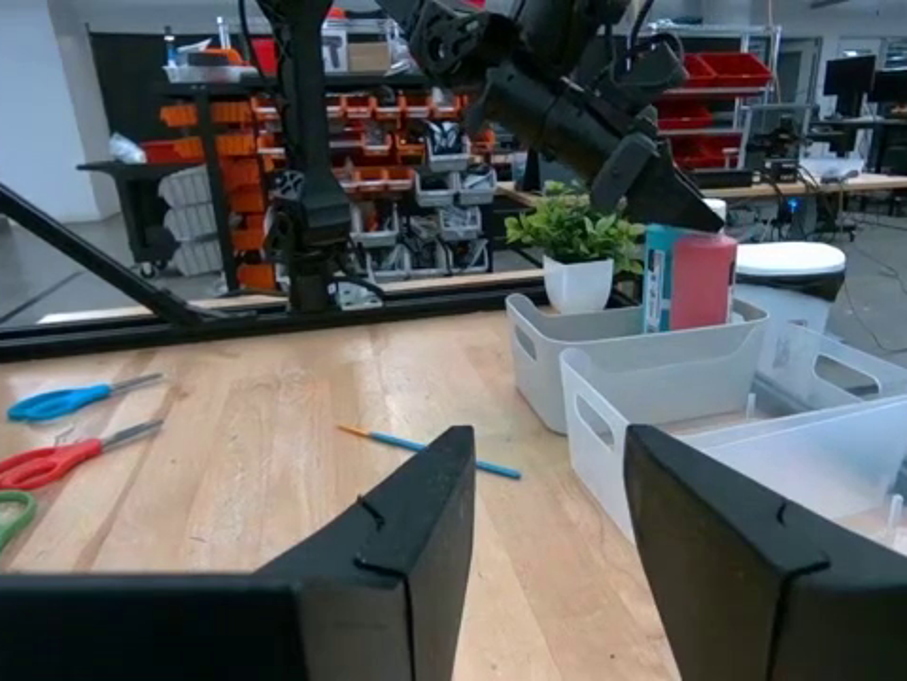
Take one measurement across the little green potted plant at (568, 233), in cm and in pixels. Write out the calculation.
True size ≈ 13.4 cm
Endpoints: (538, 198), (611, 283)
Size in pixels = √((611 − 538)² + (283 − 198)²) = 112 px
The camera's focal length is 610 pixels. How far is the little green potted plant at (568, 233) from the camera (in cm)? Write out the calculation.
Distance from the camera = focal length × true size / size in pixels = 610 × 13.4 / 112 = 73.0 cm
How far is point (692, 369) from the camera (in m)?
0.466
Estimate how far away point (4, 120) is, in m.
4.398
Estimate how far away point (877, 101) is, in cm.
467.9
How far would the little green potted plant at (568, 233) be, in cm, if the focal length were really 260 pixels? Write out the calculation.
Distance from the camera = focal length × true size / size in pixels = 260 × 13.4 / 112 = 31.1 cm
